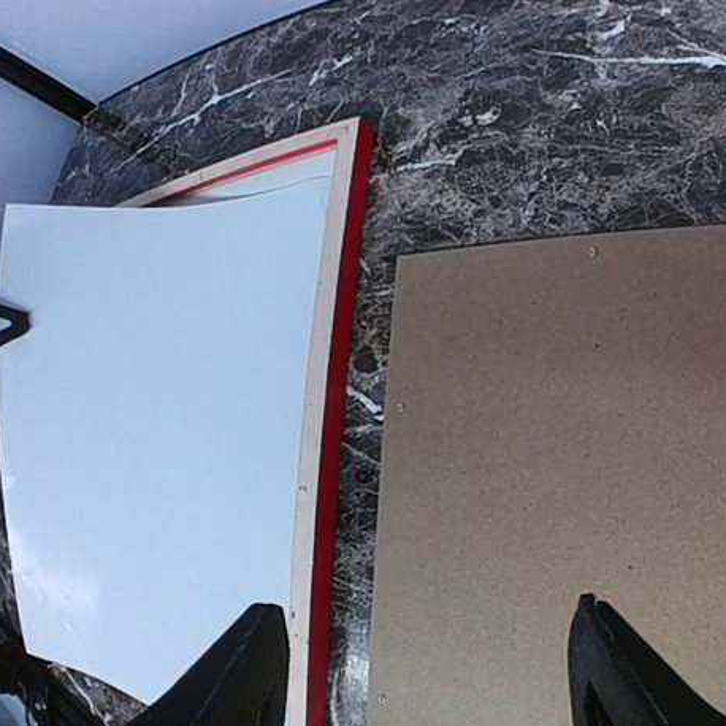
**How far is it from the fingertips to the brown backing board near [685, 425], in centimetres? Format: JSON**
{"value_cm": 18.6}

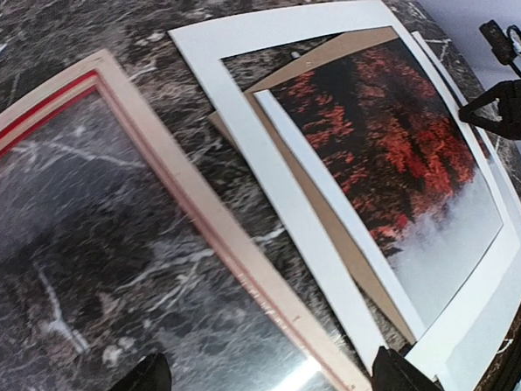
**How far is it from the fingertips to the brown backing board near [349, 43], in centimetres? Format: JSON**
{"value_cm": 32.0}

